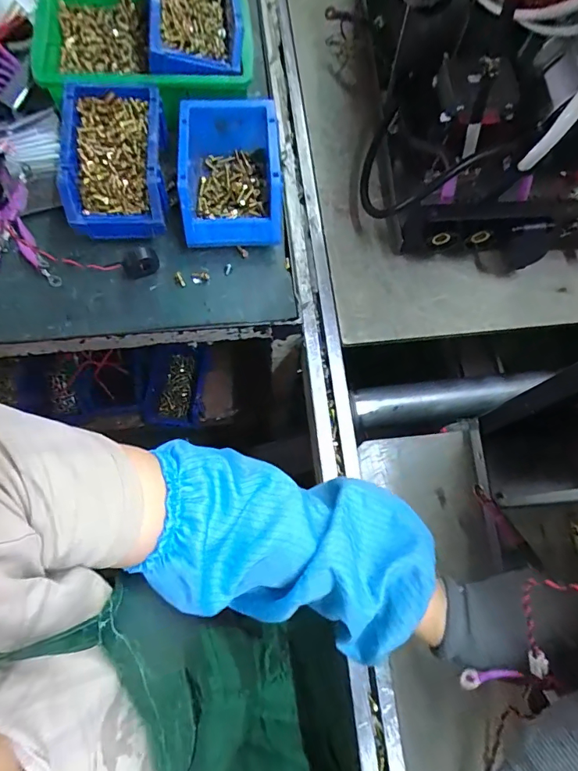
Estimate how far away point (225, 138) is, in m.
0.469
